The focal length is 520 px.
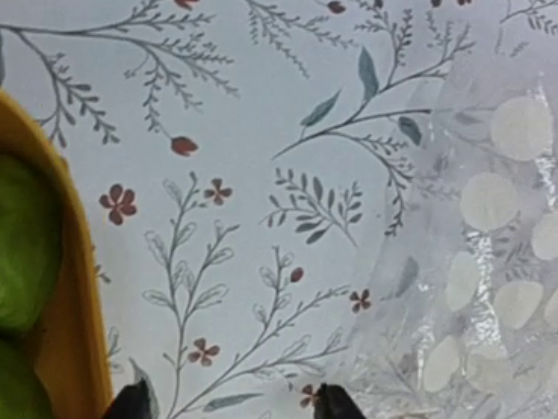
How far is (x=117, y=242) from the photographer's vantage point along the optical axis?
0.722ft

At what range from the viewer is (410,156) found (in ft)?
0.890

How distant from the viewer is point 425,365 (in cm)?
24.6

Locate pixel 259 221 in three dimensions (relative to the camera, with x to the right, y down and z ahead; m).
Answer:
(-0.009, 0.006, 0.242)

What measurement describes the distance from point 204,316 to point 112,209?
65 millimetres

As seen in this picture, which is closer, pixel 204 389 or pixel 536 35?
pixel 204 389

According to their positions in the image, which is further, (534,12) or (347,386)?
(534,12)

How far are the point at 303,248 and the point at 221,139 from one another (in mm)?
66

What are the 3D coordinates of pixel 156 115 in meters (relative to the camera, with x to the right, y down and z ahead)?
(-0.055, -0.042, 0.225)

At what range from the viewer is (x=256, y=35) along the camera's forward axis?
0.792 feet

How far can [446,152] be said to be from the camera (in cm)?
27.2

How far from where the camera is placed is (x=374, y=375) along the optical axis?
0.867 ft

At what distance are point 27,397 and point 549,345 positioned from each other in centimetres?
25.0

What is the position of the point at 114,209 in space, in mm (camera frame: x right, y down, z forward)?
(-72, 1, 219)

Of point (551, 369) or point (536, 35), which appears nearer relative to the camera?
point (551, 369)

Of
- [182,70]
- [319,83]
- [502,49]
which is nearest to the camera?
[182,70]

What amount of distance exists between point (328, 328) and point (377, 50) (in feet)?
0.484

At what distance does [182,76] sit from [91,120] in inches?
1.84

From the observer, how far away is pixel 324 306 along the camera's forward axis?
0.834 feet

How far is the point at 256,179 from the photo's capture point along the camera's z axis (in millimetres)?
242

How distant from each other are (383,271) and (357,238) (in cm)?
2.4

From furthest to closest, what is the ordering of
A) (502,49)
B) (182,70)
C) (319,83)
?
(502,49)
(319,83)
(182,70)

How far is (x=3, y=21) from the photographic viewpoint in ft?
0.655
